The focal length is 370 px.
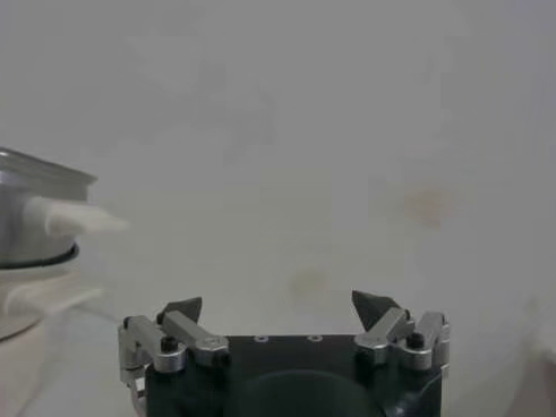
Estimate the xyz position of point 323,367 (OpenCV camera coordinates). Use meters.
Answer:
(0.017, 0.061, 0.143)

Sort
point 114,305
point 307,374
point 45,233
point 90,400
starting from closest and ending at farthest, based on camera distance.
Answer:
point 307,374, point 45,233, point 90,400, point 114,305

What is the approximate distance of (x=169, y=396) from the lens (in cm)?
12.9

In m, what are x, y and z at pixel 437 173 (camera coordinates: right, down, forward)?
(0.251, -0.054, 0.599)

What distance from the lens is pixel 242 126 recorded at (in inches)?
23.56

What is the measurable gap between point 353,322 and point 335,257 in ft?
0.350

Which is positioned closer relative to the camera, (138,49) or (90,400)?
(90,400)

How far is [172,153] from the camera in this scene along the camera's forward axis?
1.974 feet

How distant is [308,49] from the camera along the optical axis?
0.601 m

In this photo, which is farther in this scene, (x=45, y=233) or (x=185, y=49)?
(x=185, y=49)

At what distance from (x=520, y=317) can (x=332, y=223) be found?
1.084 feet

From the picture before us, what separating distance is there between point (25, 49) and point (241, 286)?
53.8cm

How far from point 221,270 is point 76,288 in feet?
1.035

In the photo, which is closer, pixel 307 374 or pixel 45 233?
pixel 307 374

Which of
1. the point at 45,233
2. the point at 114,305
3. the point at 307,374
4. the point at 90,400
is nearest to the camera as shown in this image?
the point at 307,374

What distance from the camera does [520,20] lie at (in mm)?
605

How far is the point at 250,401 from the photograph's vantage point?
0.405ft

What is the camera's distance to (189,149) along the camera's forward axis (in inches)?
23.63

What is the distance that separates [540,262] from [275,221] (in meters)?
0.421

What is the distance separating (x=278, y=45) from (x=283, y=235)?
11.91 inches

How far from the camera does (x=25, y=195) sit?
9.68 inches

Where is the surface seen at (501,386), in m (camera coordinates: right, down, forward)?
(0.352, 0.282, 0.594)

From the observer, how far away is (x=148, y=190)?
600 mm
